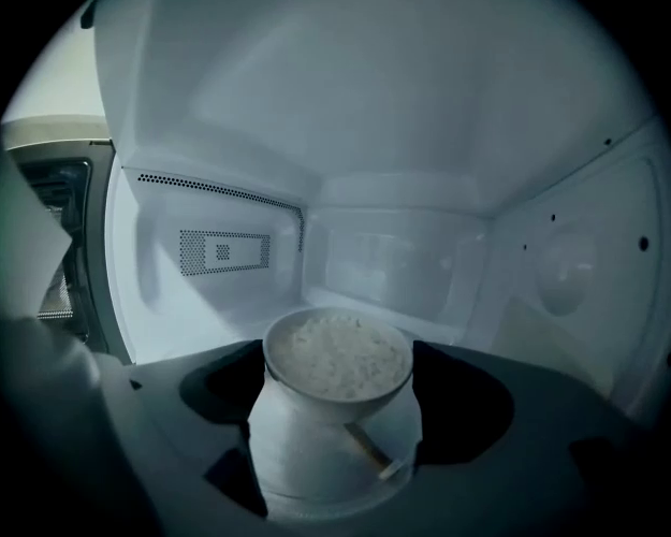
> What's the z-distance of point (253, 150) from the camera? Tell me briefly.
Around 12.1 cm.
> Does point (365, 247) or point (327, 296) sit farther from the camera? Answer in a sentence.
Point (327, 296) is the more distant one.
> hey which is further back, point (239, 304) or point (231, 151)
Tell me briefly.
point (239, 304)
